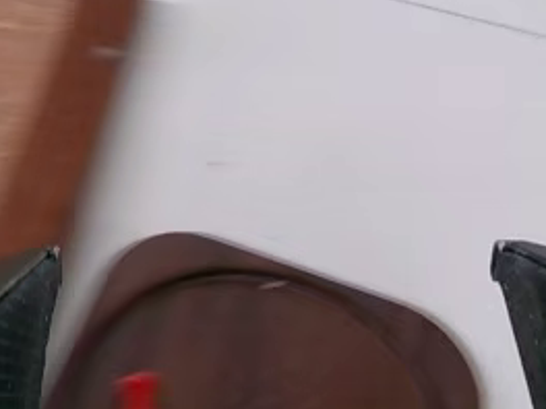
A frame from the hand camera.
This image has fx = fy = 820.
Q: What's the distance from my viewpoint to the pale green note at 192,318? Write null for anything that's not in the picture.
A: null
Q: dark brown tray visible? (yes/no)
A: Yes.
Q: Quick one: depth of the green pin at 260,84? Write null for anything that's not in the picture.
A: null
